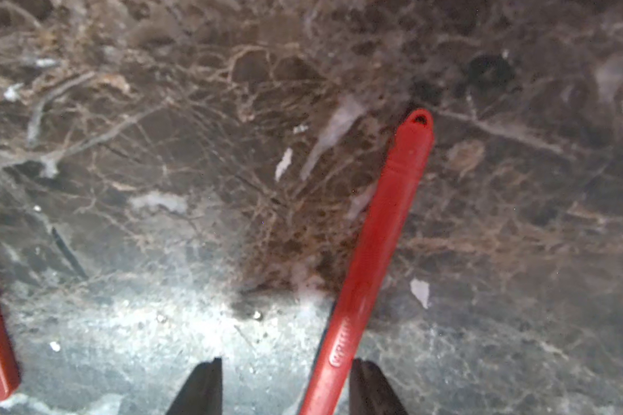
Is the fingertip distance to the red stylus shorter than 10cm?
Yes
